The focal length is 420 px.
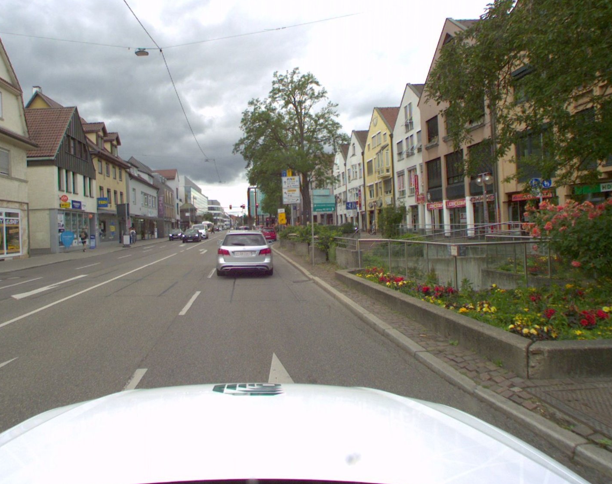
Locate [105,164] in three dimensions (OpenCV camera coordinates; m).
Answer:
(-20.33, -7.69, 39.41)

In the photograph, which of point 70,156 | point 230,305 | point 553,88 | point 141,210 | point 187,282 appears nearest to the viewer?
point 553,88

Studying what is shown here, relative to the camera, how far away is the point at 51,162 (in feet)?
89.7

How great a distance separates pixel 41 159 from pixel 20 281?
61.0 ft

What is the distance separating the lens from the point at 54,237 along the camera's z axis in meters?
27.5

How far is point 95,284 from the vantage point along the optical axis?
36.5ft

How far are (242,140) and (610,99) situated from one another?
3782cm

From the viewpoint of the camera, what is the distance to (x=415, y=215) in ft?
172

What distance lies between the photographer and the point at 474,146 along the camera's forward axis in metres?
6.44

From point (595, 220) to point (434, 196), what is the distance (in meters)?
29.8

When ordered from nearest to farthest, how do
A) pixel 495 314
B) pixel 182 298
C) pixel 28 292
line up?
1. pixel 495 314
2. pixel 182 298
3. pixel 28 292

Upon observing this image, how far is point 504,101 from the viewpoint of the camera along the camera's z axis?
21.9ft

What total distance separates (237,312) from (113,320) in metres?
2.16

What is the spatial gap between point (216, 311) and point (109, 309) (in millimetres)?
2102

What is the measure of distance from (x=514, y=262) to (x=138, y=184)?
4853 centimetres

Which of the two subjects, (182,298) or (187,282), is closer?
(182,298)

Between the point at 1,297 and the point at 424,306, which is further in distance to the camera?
the point at 1,297

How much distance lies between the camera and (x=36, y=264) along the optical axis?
62.9 feet

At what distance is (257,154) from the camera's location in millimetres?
39125

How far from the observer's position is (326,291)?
10032mm

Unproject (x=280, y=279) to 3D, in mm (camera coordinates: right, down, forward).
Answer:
(-883, 1091, 12730)

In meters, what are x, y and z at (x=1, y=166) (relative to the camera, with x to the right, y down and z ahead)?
(-17.22, -4.17, 21.13)
